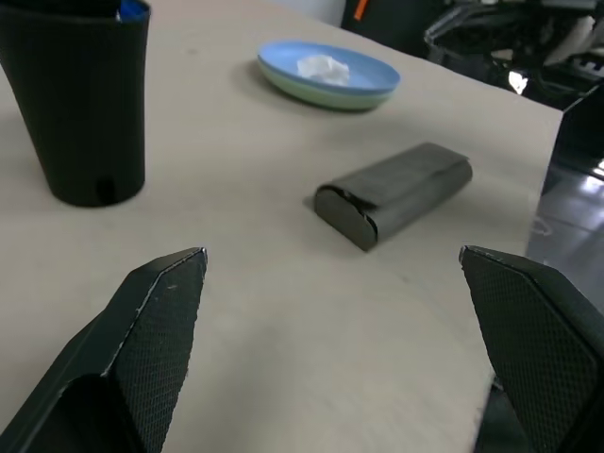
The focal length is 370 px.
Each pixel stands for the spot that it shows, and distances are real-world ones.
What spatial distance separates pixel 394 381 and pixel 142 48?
0.702 ft

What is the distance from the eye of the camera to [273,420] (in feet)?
0.49

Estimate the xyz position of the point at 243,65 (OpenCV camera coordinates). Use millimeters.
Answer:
(-71, -195, 443)

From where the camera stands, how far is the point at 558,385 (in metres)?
0.06

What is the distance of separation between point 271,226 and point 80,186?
0.11m

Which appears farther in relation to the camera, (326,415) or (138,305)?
(326,415)

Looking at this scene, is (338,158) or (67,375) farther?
(338,158)

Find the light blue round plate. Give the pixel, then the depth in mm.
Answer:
(371, 75), 489 mm

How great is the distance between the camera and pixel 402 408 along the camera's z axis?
16.8 centimetres

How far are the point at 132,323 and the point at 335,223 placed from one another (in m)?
0.20

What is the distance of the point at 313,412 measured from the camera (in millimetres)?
156

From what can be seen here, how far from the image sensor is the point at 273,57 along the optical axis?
0.45 metres

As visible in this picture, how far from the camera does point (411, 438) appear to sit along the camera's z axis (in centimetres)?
15.8

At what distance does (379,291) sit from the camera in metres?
0.22

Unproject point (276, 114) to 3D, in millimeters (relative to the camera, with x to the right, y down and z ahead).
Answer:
(-26, -111, 363)

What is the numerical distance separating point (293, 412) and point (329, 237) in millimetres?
118

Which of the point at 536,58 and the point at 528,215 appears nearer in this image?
the point at 536,58

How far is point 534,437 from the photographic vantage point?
0.07 metres
